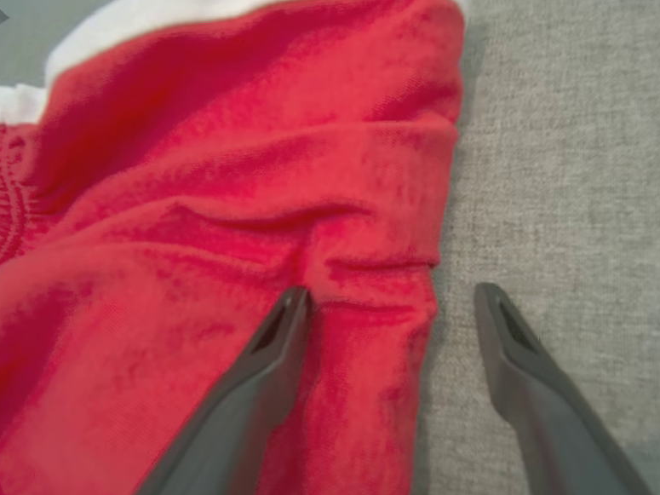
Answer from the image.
How far is the spot at (x=426, y=188) from me, looking through this camera (centimetres)? Reply in plain English. Looks like 9.8 centimeters.
How far is the spot at (x=511, y=334) from me, looking through this camera (centimetres)? Reply in plain English. Looks like 8.3 centimeters.
How far is the spot at (x=611, y=100) from me, looking through this camera (centimetres)? Reply in plain English. Looks like 9.8 centimeters.
